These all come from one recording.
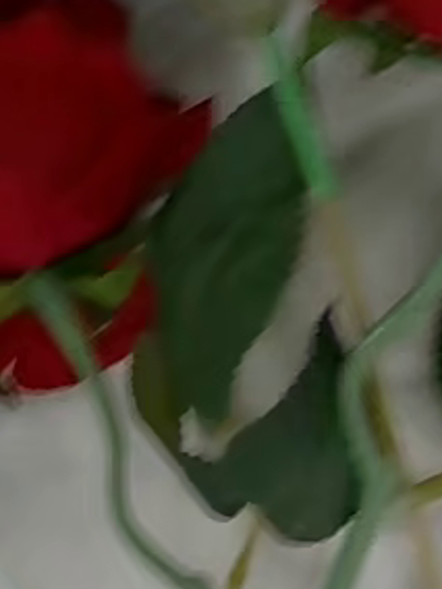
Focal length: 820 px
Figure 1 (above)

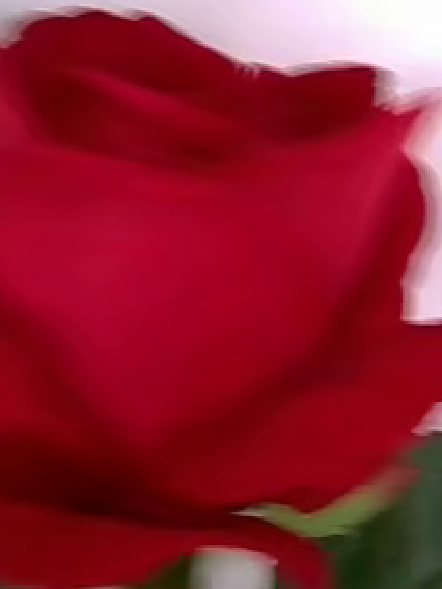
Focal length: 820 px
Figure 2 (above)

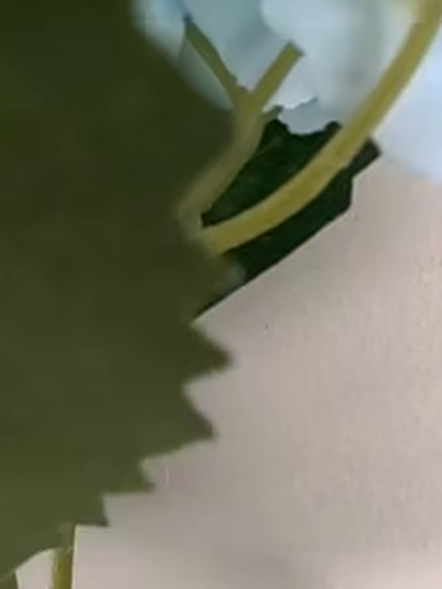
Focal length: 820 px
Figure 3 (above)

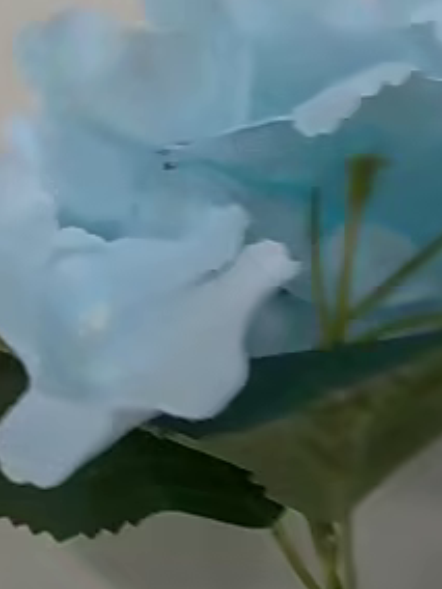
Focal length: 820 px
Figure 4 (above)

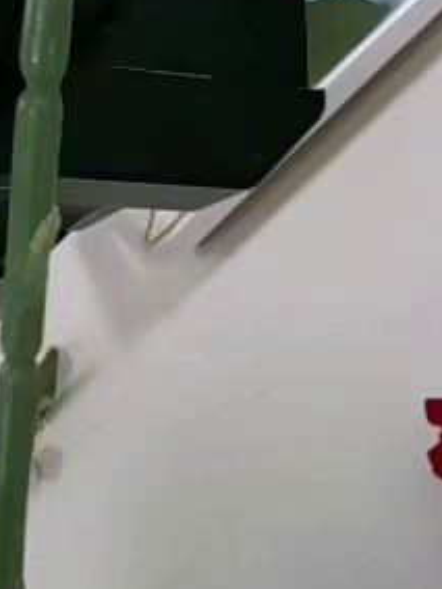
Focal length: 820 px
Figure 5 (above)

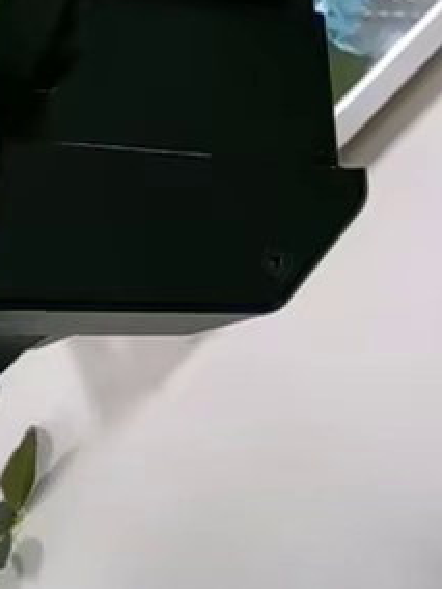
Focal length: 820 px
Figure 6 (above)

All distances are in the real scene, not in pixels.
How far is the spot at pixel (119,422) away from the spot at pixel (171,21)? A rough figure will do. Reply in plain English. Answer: In the real scene, the spot at pixel (119,422) and the spot at pixel (171,21) are separated by 513mm, point to point.
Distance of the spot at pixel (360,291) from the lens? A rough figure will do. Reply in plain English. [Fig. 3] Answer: The z-distance from the camera to the spot at pixel (360,291) is 114mm.
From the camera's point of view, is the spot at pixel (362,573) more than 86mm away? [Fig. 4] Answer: yep
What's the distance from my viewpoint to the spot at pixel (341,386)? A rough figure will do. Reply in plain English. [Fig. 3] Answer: The spot at pixel (341,386) is at a depth of 114mm.
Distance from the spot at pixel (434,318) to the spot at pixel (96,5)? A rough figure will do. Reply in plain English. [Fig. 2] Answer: In the real scene, the spot at pixel (96,5) and the spot at pixel (434,318) are separated by 75mm, point to point.
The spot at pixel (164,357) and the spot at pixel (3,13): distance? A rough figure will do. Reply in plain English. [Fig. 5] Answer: From the spot at pixel (164,357) to the spot at pixel (3,13) it is 503mm.
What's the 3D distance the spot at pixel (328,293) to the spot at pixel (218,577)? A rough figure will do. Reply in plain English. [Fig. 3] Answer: The straight-line distance between the spot at pixel (328,293) and the spot at pixel (218,577) is 42mm.
